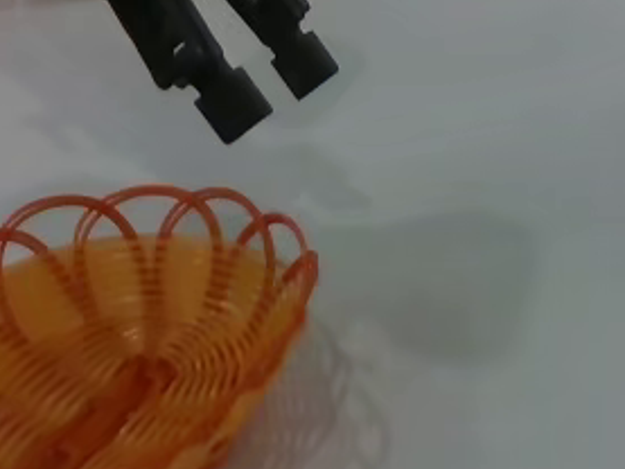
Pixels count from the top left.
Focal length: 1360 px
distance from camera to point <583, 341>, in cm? 45.6 cm
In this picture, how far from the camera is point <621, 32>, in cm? 70.6 cm
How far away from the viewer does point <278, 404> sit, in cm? 42.8 cm
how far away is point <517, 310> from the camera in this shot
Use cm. 47.5 cm
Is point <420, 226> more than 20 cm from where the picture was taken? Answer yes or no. yes
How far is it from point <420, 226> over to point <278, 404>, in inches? 5.0 in
